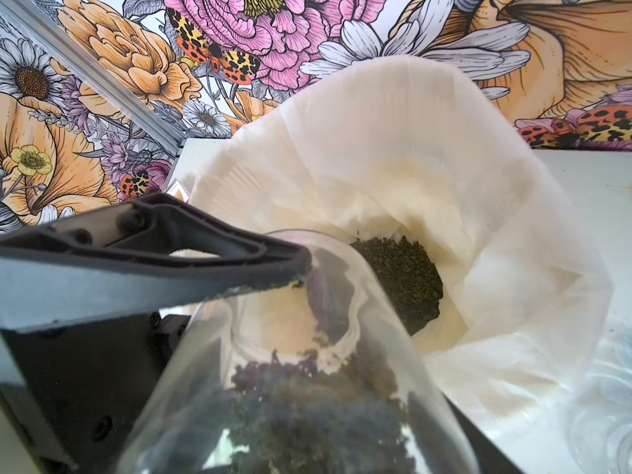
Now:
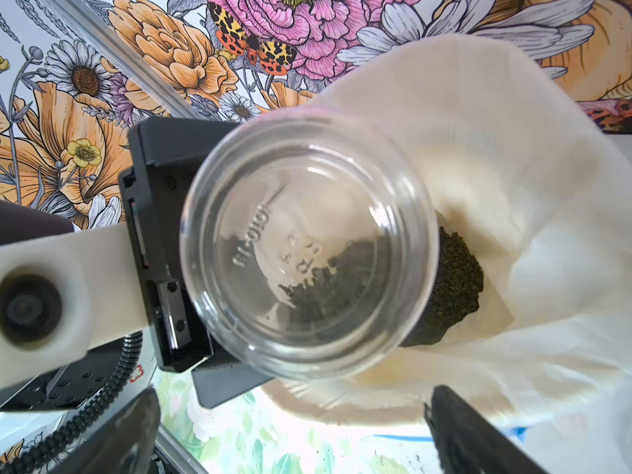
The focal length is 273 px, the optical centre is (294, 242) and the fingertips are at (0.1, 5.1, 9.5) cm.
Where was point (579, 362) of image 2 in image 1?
[522, 377]
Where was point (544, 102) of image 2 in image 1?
[485, 125]
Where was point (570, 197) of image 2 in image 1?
[511, 214]
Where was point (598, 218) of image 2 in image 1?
[535, 236]
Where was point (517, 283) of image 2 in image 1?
[469, 293]
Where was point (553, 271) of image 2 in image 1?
[499, 284]
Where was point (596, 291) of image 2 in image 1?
[536, 303]
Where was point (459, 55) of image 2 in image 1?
[408, 77]
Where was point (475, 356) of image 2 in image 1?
[432, 370]
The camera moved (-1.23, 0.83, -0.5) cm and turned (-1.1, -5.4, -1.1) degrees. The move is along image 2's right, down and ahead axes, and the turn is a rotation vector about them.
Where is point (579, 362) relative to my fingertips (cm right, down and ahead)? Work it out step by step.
Match in image 1: (522, 377)
Lens distortion: small
Without the rotation = (522, 377) rotated by (1.1, 5.4, 1.1) degrees = (564, 387)
Parallax in y = 387 - 362 = 25 px
Pixels from centre = 387 - 242 = 145 px
Depth = (focal length * move down - pixels from centre * move ahead) / parallax = (273 * 0.83 - 145 * (-0.5)) / 25 = (226.59 - (-72.5)) / 25 = 299.09 / 25 = 12.0 cm
Right of the camera ≈ 12.6 cm
Down from the camera ≈ 4.9 cm
From the fingertips = (right, down, depth) - fingertips = (12.6, 4.9, 12.0) - (0.1, 5.1, 9.5) = (12.5, -0.2, 2.5) cm
If I closed now, would that point be between the fingertips? no
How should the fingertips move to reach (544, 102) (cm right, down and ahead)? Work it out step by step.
Match in image 1: (485, 125)
Lens distortion: small, but non-square pixels can throw off triangulation
Depth by eye ≈ 16.7 cm
Right of the camera ≈ 15.3 cm
Down from the camera ≈ -8.0 cm
From the fingertips = (right, down, depth) - fingertips = (15.3, -8.0, 16.7) - (0.1, 5.1, 9.5) = (15.2, -13.1, 7.2) cm
If I closed now, would that point be between the fingertips? no
